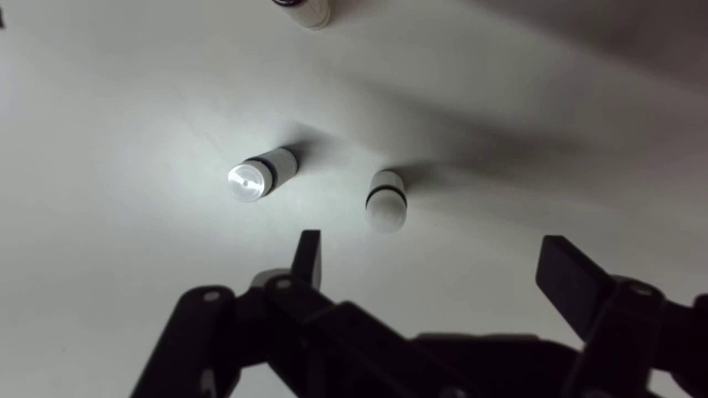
Tell me how far into the scene the slim pale vial at column 260, row 174 sits, measured from the camera.
(A) 15.3 inches
(B) 26.9 inches
(C) 8.7 inches
C
Depth comparison between the spot at column 60, row 61 and the spot at column 215, row 345: which is farther?
(A) the spot at column 60, row 61
(B) the spot at column 215, row 345
A
depth of the spot at column 475, row 169 relative to the spot at column 321, row 362, how much more
(A) 14.7 inches
(B) 7.4 inches
(C) 3.7 inches
B
What's the distance from my viewpoint to the spot at column 512, row 246?
(A) 16.3 inches
(B) 11.6 inches
B
Range to the spot at column 250, row 90?
(A) 11.2 inches
(B) 6.6 inches
A
